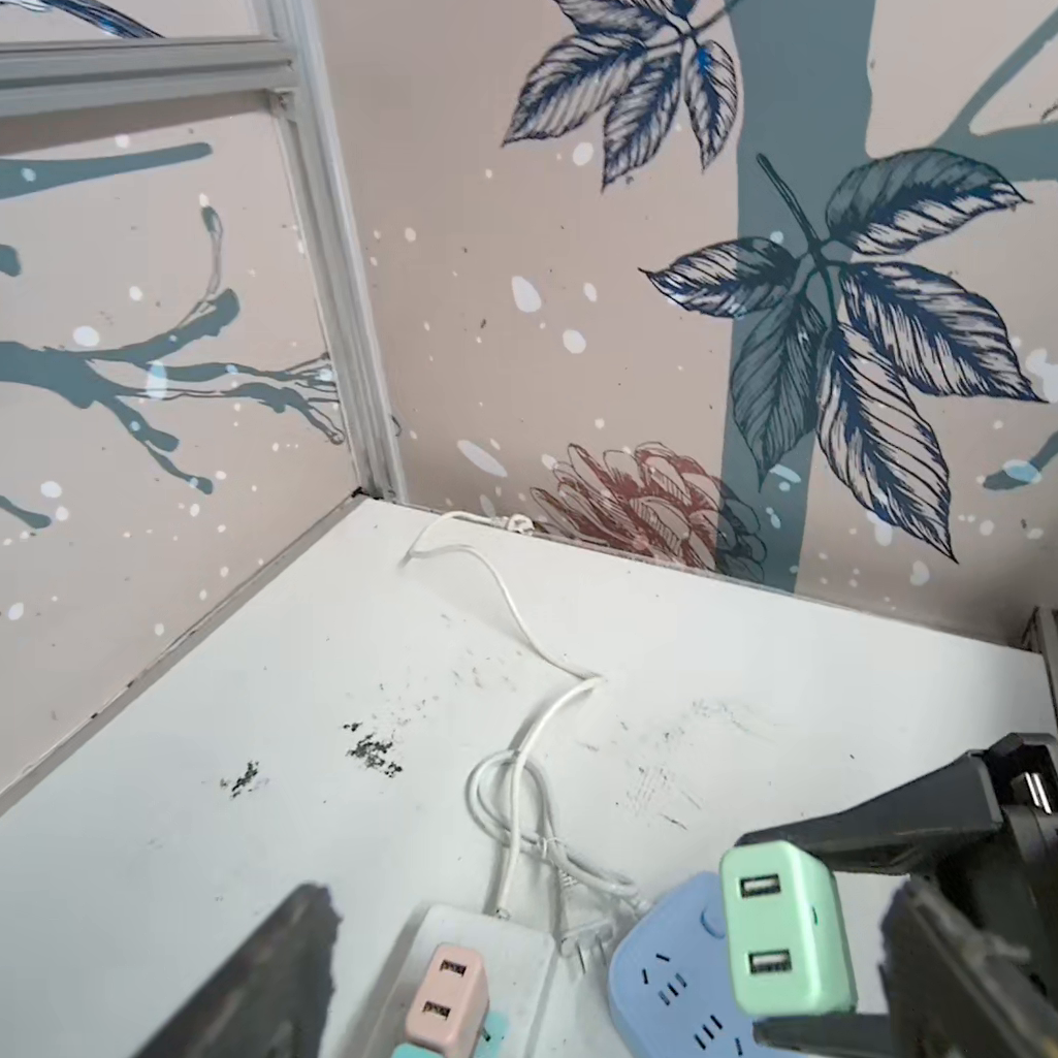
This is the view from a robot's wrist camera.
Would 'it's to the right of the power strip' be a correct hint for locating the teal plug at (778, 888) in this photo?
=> Yes
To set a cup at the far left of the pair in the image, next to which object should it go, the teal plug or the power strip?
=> The power strip
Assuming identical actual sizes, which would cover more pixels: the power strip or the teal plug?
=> The teal plug
